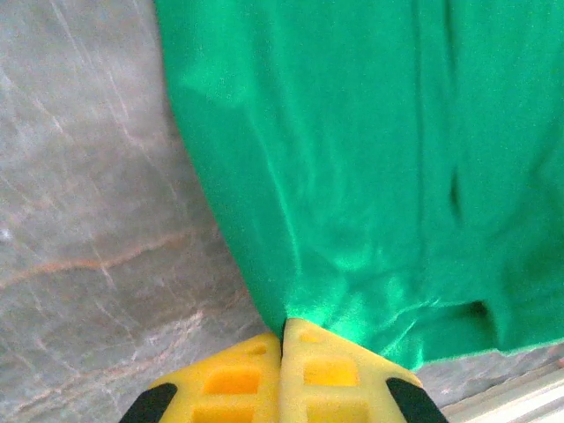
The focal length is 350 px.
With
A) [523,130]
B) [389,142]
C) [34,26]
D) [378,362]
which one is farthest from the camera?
[523,130]

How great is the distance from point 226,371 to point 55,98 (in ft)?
0.333

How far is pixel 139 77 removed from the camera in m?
0.120

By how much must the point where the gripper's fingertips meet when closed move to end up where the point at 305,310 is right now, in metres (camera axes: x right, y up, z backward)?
(0.010, -0.006, -0.048)

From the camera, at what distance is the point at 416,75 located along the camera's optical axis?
0.156 meters

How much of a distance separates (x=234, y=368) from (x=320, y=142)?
97 mm

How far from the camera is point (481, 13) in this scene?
6.52 inches

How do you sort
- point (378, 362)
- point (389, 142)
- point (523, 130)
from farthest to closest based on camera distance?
1. point (523, 130)
2. point (389, 142)
3. point (378, 362)

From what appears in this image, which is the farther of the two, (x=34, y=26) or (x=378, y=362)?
(x=34, y=26)

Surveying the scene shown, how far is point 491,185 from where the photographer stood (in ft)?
0.587

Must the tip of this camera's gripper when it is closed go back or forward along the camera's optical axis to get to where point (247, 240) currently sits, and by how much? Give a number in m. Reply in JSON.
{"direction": "forward", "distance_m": 0.041}

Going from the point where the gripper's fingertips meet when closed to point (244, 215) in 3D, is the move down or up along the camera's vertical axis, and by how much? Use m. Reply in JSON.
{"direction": "up", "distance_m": 0.034}

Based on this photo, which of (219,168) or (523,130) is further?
(523,130)

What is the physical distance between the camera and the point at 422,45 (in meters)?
0.155

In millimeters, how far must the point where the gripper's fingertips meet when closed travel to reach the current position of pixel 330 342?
20

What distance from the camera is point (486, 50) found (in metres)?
0.169

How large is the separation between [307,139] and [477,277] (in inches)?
4.57

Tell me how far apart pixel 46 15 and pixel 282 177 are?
0.307 ft

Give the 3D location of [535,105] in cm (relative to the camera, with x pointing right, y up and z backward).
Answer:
(14.1, 5.8, -18.7)

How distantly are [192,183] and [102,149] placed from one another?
0.032m

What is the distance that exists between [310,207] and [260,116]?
4.1cm

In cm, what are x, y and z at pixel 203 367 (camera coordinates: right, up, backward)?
(-1.5, -3.2, -7.0)

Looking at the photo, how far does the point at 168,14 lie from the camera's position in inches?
4.63

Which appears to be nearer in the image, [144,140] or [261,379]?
[261,379]

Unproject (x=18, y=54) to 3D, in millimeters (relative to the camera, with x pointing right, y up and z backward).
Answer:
(-81, 49, -107)

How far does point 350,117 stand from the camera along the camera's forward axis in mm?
146

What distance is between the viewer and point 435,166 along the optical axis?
164mm
